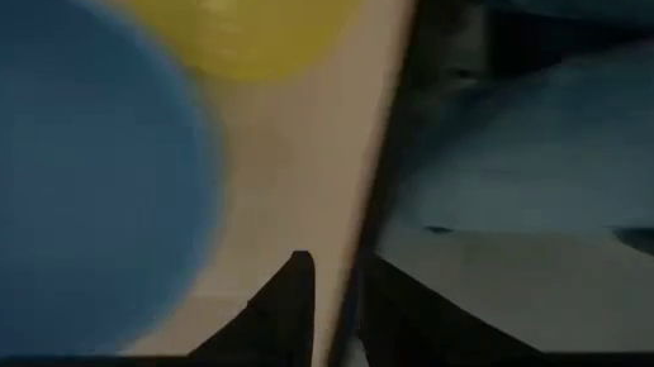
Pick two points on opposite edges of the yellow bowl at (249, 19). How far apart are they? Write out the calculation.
Real size ≈ 11.3 cm
Opposite edges: (145, 22), (344, 22)
Apparent size = 344 - 145 = 199 px
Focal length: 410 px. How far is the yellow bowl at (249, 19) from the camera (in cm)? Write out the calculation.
Distance from the camera = focal length · real size / apparent size = 410 · 11.3 / 199 = 23.3 cm
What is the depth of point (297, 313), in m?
0.069
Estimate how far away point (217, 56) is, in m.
0.233
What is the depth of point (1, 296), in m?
0.231
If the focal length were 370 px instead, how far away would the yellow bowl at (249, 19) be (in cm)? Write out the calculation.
Distance from the camera = focal length · real size / apparent size = 370 · 11.3 / 199 = 21.0 cm
